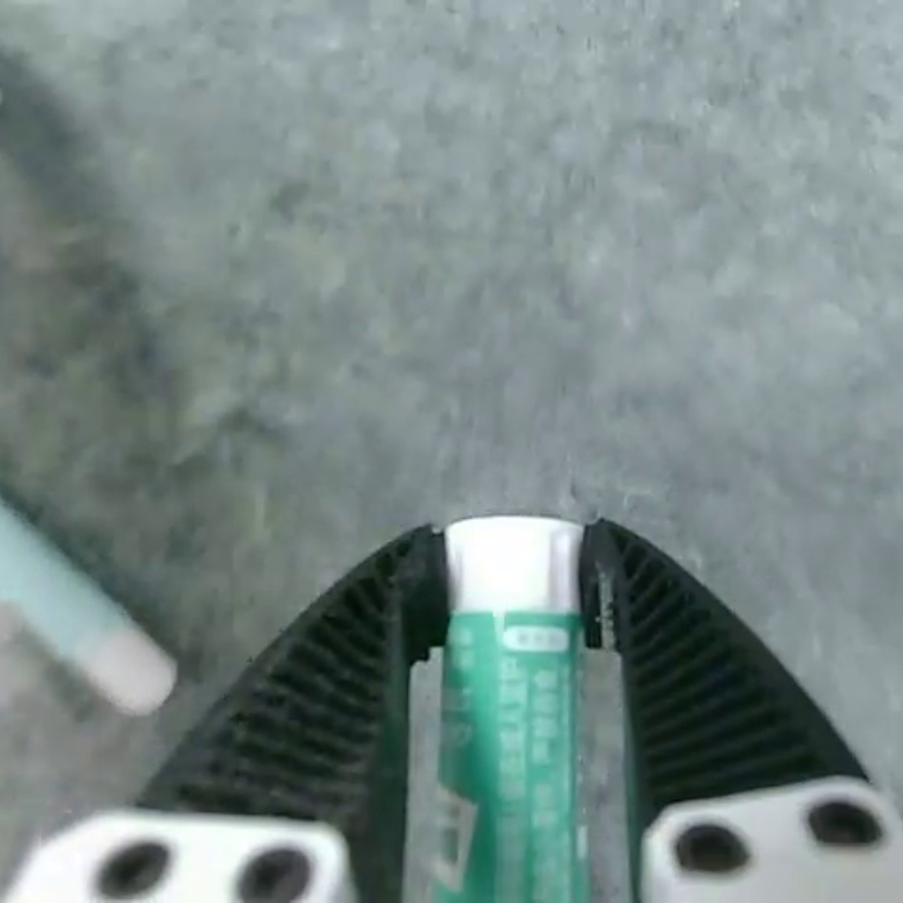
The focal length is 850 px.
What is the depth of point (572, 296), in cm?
16.6
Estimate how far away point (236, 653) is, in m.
0.17
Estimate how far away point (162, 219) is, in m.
0.17
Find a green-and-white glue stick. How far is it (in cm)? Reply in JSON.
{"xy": [514, 832], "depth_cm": 12.7}
